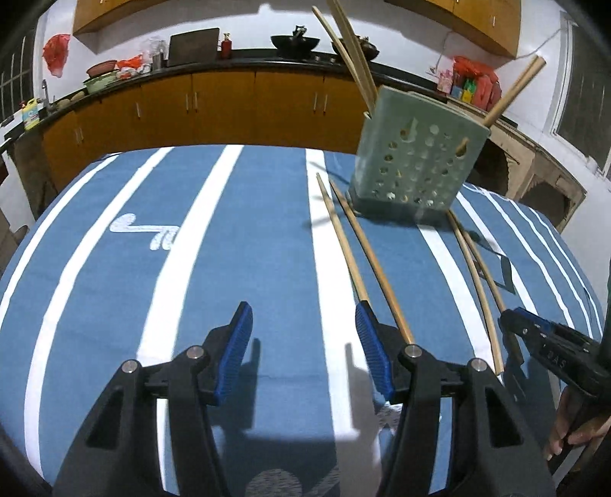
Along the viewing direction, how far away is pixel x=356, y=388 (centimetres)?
12.8 cm

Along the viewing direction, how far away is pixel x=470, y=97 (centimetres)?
123.7 cm

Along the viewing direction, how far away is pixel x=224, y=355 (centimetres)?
7.6 cm

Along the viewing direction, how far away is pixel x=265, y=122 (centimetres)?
121.4 cm

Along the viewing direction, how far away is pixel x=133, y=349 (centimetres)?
12.0 cm

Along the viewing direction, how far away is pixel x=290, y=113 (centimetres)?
118.3 cm

